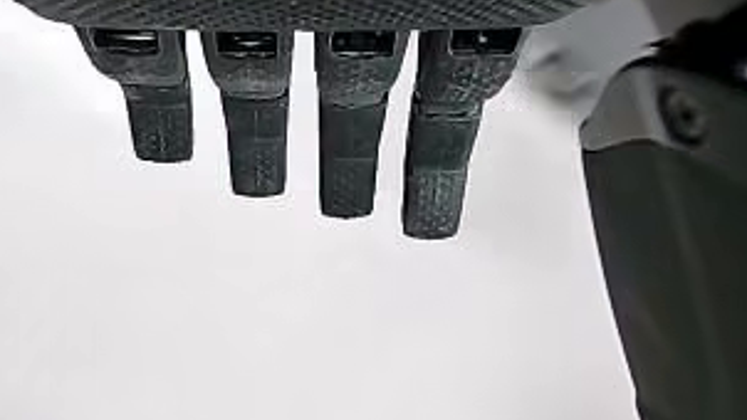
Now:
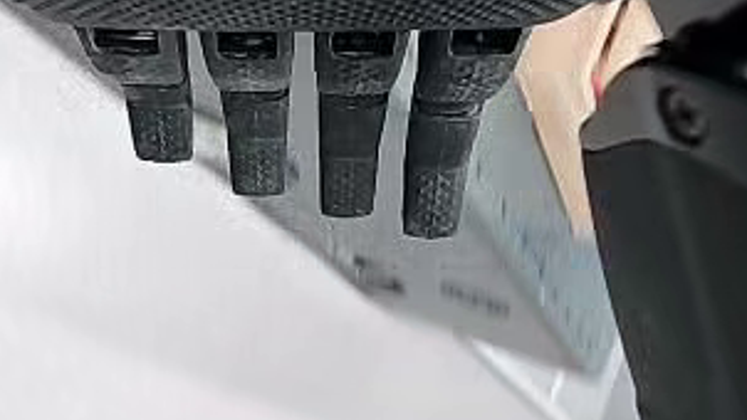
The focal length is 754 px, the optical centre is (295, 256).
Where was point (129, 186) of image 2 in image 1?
out of view
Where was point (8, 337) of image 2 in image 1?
hidden
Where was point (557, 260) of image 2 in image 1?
out of view
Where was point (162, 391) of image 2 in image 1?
hidden
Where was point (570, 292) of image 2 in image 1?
out of view
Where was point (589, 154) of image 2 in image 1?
on the gripper
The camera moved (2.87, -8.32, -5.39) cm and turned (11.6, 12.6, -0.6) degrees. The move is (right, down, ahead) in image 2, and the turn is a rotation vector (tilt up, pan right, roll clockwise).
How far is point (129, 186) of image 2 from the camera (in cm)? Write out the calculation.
Match in image 1: out of view, so can't triangulate
Depth by eye ≈ 87.8 cm
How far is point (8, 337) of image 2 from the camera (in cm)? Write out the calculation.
Match in image 1: hidden, so can't triangulate
Depth by eye ≈ 79.8 cm
